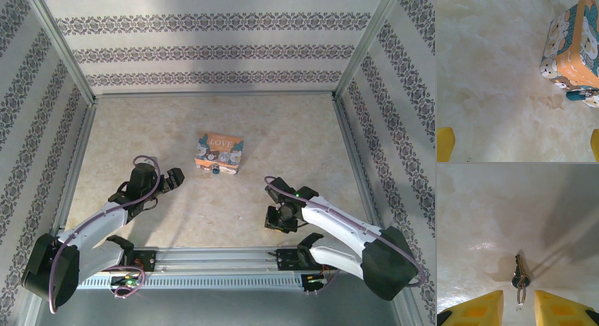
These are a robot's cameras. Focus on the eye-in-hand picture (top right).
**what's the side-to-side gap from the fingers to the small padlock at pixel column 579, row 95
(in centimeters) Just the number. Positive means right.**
9.6

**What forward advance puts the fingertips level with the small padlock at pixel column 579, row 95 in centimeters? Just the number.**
13.4

